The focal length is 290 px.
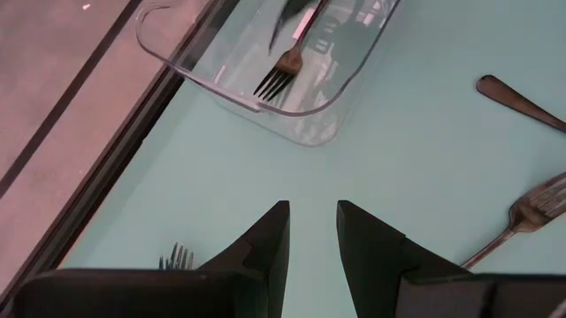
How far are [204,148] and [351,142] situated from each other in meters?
0.151

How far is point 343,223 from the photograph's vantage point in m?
0.092

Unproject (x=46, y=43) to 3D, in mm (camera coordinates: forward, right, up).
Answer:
(1420, -1200, 594)

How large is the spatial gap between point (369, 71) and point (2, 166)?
67.21 inches

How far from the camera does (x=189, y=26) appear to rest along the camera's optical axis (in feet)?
1.078

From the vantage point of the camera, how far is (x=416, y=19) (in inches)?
11.45

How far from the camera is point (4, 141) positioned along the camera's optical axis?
1.325 m

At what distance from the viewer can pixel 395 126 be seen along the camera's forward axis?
26.9 cm

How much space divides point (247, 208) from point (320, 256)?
83 millimetres

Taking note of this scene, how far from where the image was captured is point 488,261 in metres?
0.229

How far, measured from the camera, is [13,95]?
1380 mm

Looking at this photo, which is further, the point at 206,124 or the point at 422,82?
the point at 206,124

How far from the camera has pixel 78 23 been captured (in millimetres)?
1410

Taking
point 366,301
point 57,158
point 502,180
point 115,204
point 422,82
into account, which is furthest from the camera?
point 57,158

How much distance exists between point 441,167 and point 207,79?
10.05 inches

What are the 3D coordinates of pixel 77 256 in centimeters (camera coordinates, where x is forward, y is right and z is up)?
(29.9, -22.0, -10.0)
